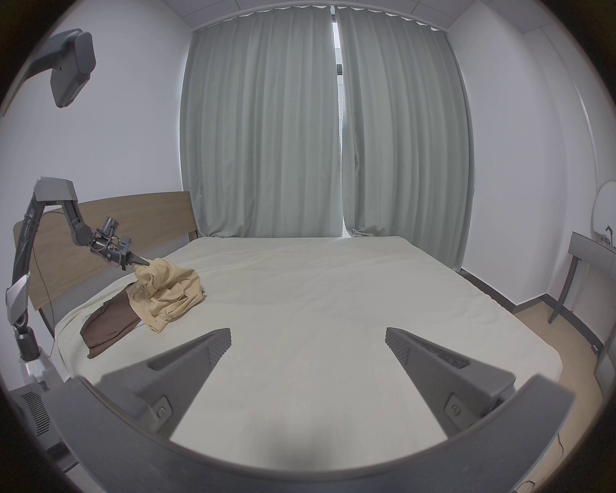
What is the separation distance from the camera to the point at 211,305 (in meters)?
0.547

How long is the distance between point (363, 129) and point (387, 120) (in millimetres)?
234

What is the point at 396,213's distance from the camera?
4.580 ft

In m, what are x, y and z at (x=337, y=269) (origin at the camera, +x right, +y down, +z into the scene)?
(0.148, 0.113, 0.826)

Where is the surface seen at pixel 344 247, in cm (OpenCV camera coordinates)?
(25.7, 0.7, 115.6)

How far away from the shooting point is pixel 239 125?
3.911ft

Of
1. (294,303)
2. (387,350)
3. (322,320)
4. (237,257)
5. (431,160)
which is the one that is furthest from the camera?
(431,160)

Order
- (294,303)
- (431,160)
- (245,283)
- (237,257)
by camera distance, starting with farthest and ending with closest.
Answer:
(431,160), (237,257), (245,283), (294,303)

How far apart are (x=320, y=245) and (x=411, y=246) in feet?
2.327

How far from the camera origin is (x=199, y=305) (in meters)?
0.543

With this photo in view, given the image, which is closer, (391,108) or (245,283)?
(245,283)

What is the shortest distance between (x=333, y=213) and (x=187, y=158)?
57.34 inches

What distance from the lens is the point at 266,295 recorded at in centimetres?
62.2

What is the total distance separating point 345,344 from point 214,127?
72.05 inches

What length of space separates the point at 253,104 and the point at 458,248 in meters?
2.430

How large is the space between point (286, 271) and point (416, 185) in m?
1.331

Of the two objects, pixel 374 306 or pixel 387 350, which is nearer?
pixel 387 350

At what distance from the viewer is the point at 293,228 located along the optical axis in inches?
58.89

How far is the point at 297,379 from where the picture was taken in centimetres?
30.3

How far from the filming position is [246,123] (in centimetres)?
116.6

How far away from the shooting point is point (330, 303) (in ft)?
1.866

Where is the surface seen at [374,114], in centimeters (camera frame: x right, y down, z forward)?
(54.6, -107.7, 107.7)

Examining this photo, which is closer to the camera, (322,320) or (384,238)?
(322,320)
